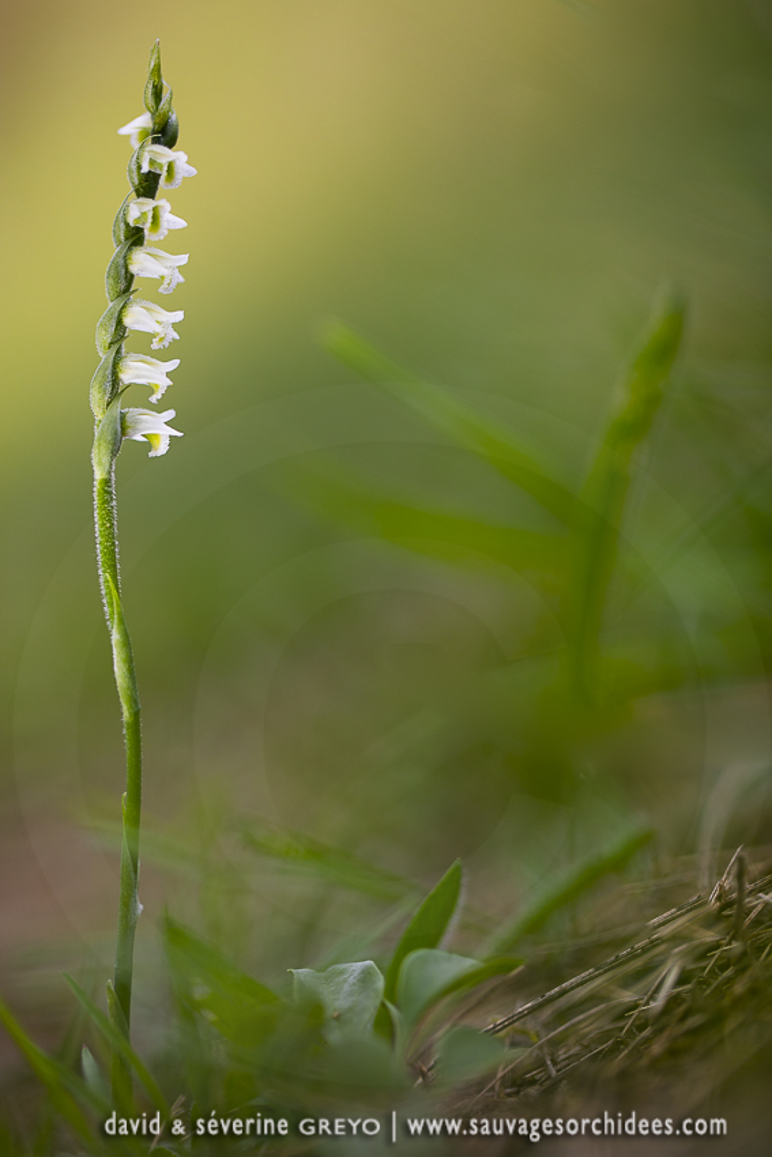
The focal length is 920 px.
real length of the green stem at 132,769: 9 cm
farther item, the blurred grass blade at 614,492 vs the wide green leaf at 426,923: The blurred grass blade
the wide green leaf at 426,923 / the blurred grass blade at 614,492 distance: 8 cm
